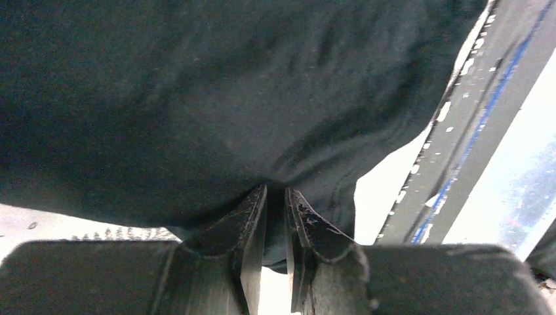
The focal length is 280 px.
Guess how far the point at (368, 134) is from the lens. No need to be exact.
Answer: approximately 16cm
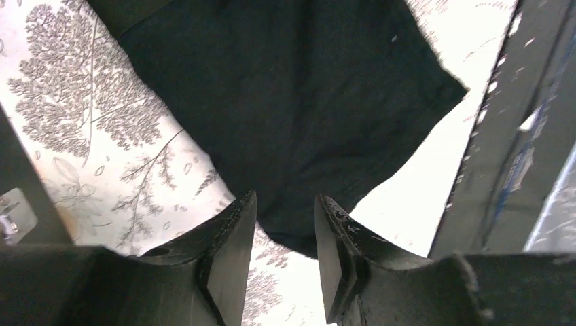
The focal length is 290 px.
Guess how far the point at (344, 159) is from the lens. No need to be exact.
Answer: approximately 22cm
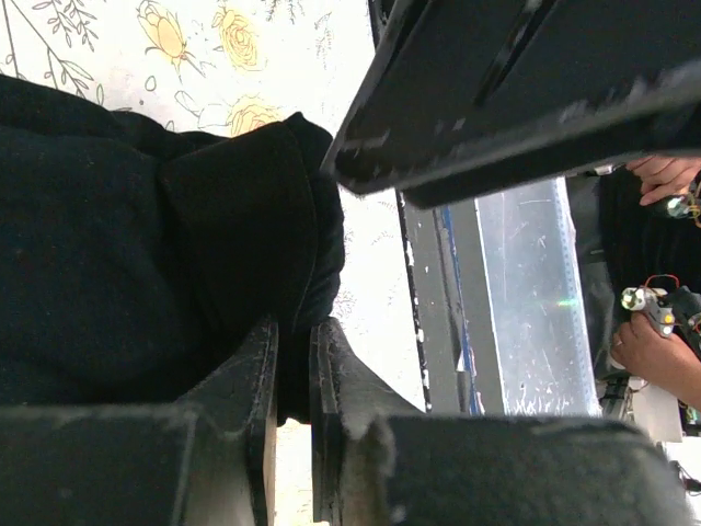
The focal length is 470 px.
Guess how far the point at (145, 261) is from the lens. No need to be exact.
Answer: approximately 12cm
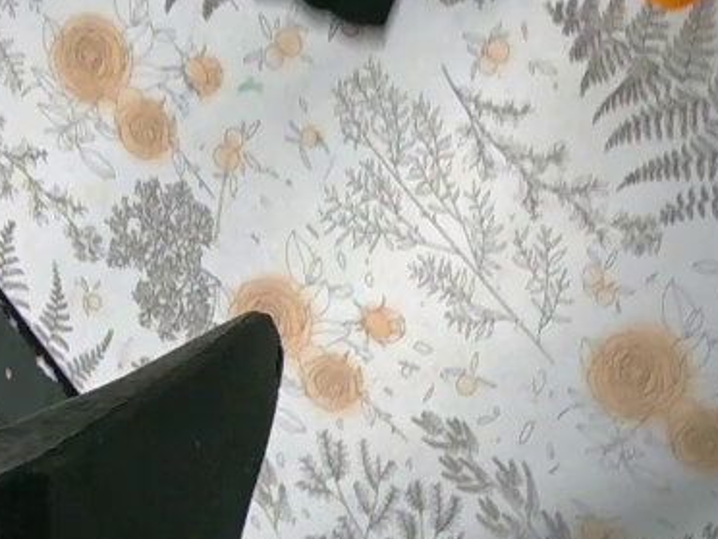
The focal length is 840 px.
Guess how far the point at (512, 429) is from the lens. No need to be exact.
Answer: approximately 38cm
